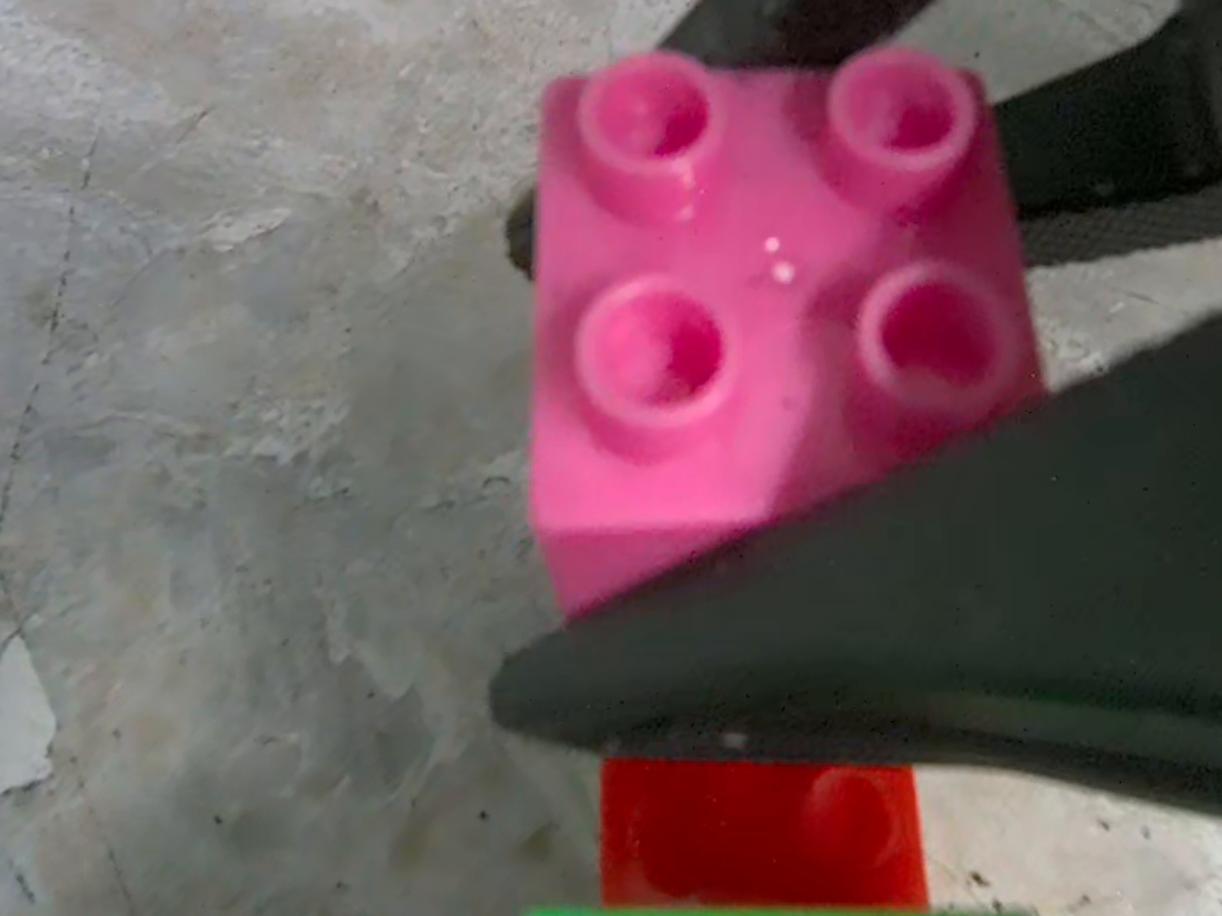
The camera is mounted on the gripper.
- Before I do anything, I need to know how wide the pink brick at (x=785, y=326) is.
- 3.0 centimetres
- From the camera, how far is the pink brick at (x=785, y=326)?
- It's about 6.8 centimetres away.
